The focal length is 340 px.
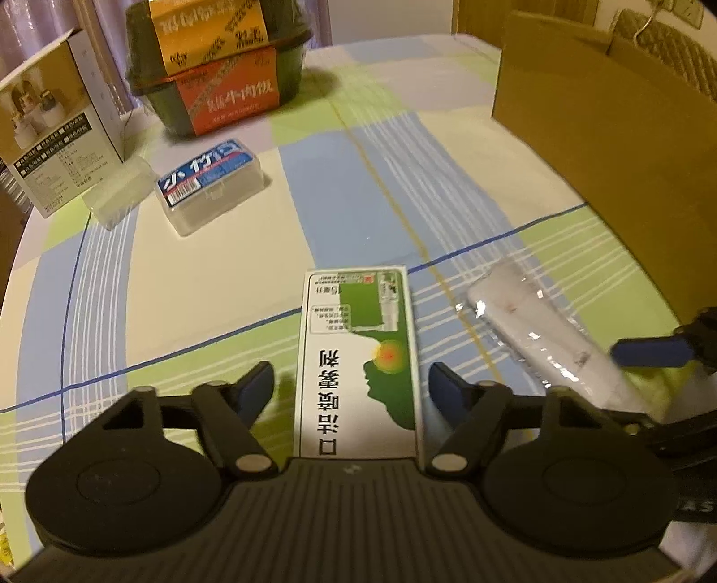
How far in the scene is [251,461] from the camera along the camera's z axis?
6.1cm

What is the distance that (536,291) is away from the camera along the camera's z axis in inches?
7.05

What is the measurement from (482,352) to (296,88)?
34.2cm

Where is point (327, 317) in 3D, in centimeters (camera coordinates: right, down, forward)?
(-1.2, 1.5, 16.1)

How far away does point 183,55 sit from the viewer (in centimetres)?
22.2

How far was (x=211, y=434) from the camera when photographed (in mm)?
69

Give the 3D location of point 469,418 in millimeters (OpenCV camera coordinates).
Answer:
(30, 34, 79)

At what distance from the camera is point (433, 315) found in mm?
192

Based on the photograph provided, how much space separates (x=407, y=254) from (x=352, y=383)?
10.4cm

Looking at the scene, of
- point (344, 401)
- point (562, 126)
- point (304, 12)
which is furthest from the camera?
point (304, 12)

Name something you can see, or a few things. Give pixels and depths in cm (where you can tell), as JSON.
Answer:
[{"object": "cardboard box", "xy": [605, 133], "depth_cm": 18.2}, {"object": "checked tablecloth", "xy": [200, 277], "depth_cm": 21.6}, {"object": "smaller clear case", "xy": [115, 201]}, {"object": "green-and-white box", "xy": [358, 363], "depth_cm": 14.7}, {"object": "blue label", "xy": [208, 179], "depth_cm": 22.7}, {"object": "white carton", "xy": [59, 133]}]

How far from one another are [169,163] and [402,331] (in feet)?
0.980

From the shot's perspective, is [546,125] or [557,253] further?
[546,125]

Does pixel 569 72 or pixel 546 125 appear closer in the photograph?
pixel 569 72

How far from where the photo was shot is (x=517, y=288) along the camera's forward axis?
7.10 inches

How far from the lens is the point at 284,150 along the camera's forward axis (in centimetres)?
28.7

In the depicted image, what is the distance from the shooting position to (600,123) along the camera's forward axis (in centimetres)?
18.2

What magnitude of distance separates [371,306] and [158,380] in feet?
0.453
